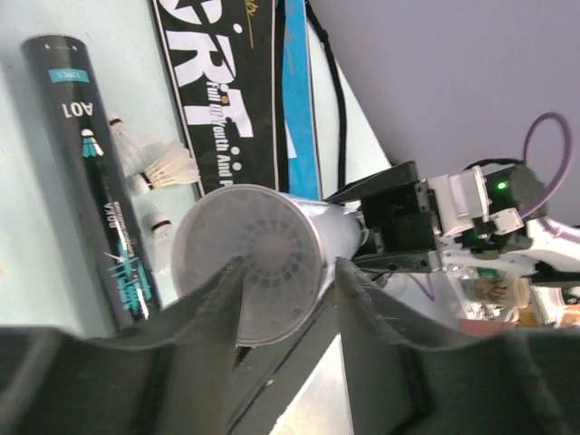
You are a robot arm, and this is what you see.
Prompt: How far from the camera would you say the spot at x=535, y=126 is?
[A] 112.2 cm
[B] 69.0 cm
[C] 182.4 cm
[D] 42.4 cm
Response: B

Prompt: How far from the camera would you say the spot at x=88, y=36 is?
[A] 11.5 cm
[B] 23.0 cm
[C] 45.8 cm
Response: C

Prompt: How far from the camera would you say the spot at x=458, y=188 is?
[A] 31.1 cm
[B] 63.1 cm
[C] 128.1 cm
[D] 260.2 cm
Response: A

Prompt: How far from the camera would you say the spot at x=31, y=306 is?
[A] 75.8 cm
[B] 37.9 cm
[C] 151.8 cm
[D] 18.9 cm
Response: B

Prompt: How far from the camera would you say the spot at x=370, y=85 is?
[A] 43.3 cm
[B] 84.4 cm
[C] 22.2 cm
Response: B

Prompt: How far from the camera would you say the spot at x=195, y=256 is?
[A] 10.4 cm
[B] 16.0 cm
Response: B

Prompt: What's the range from the camera to the spot at x=439, y=220?
[A] 35.4 cm
[B] 8.8 cm
[C] 17.7 cm
Response: A

Prompt: how far is it the spot at x=31, y=306 to the spot at x=88, y=36
[A] 34.3 cm
[B] 59.2 cm
[C] 102.2 cm
Response: A

